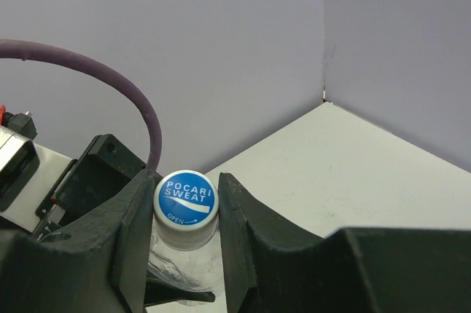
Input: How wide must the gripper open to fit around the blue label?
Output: It's about 0.023 m across.
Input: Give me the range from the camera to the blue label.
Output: Approximately 0.138 m.
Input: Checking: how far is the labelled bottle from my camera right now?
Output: Depth: 0.169 m.
